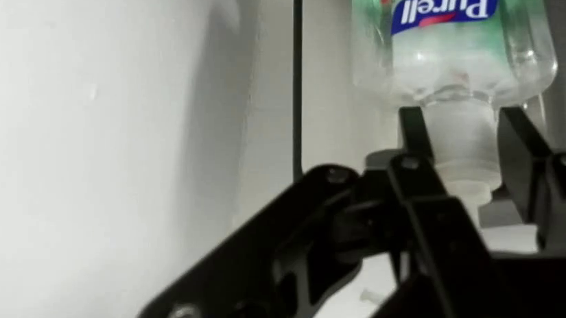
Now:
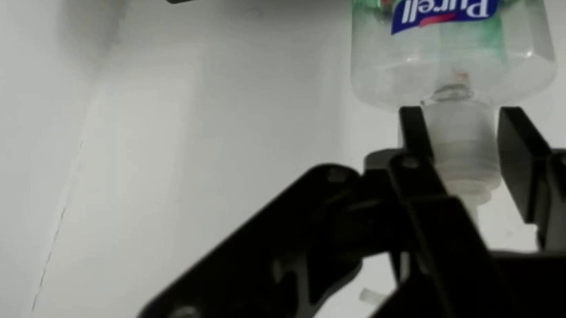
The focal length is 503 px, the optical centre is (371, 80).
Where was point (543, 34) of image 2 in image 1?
moved
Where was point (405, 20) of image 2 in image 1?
moved
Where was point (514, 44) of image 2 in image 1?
moved
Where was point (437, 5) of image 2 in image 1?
moved
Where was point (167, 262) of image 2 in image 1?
out of view
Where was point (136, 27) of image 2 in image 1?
hidden
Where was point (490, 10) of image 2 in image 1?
moved
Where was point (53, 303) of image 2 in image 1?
out of view
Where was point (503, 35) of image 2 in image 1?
moved
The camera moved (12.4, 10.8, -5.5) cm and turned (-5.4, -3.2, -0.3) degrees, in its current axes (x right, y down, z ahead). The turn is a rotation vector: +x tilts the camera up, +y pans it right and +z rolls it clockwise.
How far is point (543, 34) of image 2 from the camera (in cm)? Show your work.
In image 1: it moved, so can't triangulate
Depth by eye ≈ 17.2 cm
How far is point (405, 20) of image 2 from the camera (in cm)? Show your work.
In image 1: it moved, so can't triangulate
Depth by eye ≈ 17.1 cm
